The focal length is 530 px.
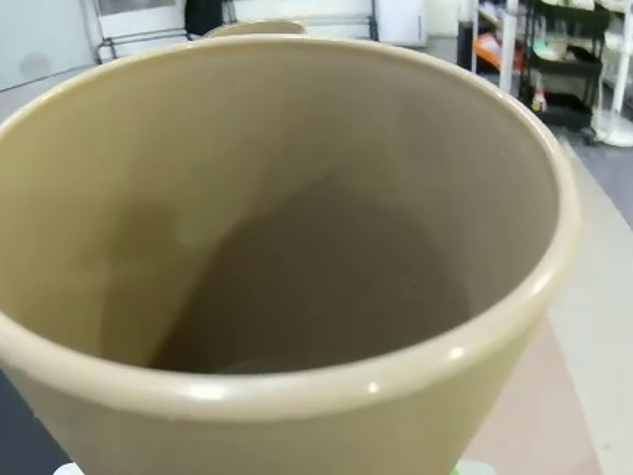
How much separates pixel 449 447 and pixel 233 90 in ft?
0.269

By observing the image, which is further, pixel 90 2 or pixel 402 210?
pixel 90 2

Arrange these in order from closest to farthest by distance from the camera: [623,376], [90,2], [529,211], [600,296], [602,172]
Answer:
[529,211], [623,376], [600,296], [602,172], [90,2]

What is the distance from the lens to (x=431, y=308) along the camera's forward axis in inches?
4.47

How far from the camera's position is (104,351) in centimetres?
10.9

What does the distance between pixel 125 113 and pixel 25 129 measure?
0.91 inches

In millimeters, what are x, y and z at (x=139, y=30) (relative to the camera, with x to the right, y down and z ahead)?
(-1275, -1559, 3595)

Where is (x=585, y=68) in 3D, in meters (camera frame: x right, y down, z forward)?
(1.289, -0.811, 2.230)

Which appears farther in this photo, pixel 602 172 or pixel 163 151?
pixel 602 172

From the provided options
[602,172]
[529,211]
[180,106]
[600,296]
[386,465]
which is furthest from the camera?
[602,172]

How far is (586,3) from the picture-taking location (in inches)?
82.52

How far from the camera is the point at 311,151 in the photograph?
0.383 feet

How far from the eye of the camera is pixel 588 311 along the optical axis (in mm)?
1553

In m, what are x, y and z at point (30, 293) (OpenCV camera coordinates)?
(-0.049, 0.009, 0.081)

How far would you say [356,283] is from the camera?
128mm

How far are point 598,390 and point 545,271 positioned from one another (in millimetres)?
1542

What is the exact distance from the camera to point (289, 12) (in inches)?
140.62

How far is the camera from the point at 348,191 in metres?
0.118

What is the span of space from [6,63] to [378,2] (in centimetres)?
280.2

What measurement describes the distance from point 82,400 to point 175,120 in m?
0.074

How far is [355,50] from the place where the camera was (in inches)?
4.15

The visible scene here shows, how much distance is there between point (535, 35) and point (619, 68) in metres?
0.455

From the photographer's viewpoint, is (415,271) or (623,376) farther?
(623,376)
